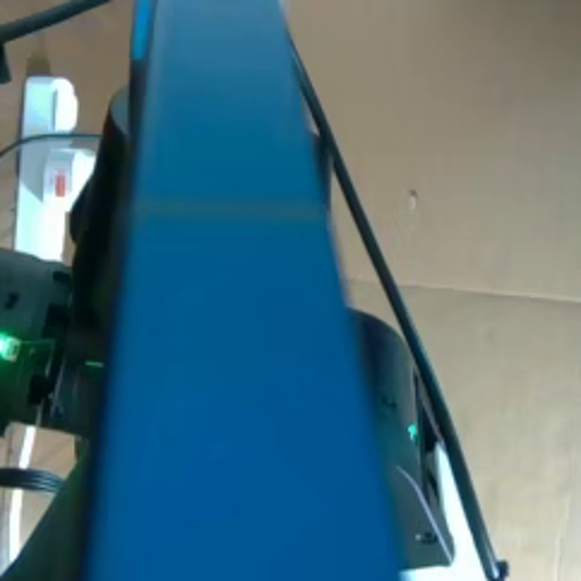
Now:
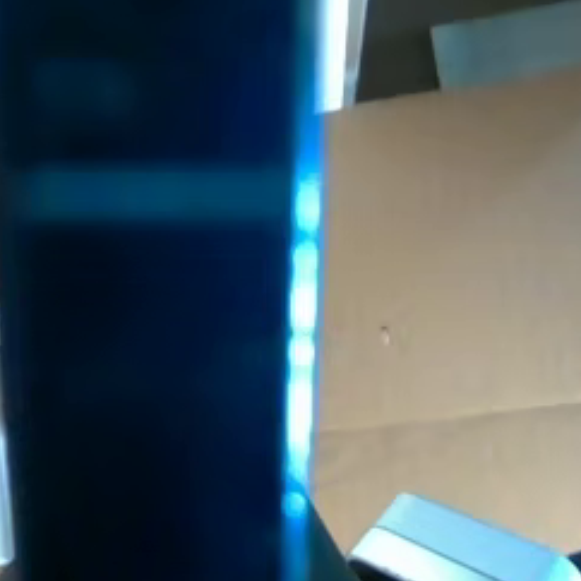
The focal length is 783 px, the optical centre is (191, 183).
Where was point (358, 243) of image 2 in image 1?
[411, 105]
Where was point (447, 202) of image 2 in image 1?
[511, 84]
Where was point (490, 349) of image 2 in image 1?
[513, 235]
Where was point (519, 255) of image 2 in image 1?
[568, 151]
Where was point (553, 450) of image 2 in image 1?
[545, 339]
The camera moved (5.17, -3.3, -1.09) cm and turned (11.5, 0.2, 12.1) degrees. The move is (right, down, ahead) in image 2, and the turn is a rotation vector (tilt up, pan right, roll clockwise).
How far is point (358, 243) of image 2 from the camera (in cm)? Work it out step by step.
In image 1: (411, 105)
Lens distortion: small
Without the rotation = (411, 105) rotated by (-11.5, -0.2, -12.1) degrees = (402, 218)
Parallax in x = 402 - 358 = 44 px
Pixels from centre = 402 - 191 = 211 px
Depth = (focal length * move right - pixels from centre * move ahead) / parallax = (783 * 5.17 - 211 * (-1.09)) / 44 = (4048.11 - (-229.99)) / 44 = 4278.1 / 44 = 97.2 cm
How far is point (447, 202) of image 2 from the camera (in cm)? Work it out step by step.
In image 1: (511, 84)
Lens distortion: small
Without the rotation = (511, 84) rotated by (-11.5, -0.2, -12.1) degrees = (493, 177)
Parallax in x = 493 - 447 = 46 px
Pixels from centre = 493 - 191 = 302 px
Depth = (focal length * move right - pixels from centre * move ahead) / parallax = (783 * 5.17 - 302 * (-1.09)) / 46 = (4048.11 - (-329.18)) / 46 = 4377.29 / 46 = 95.2 cm
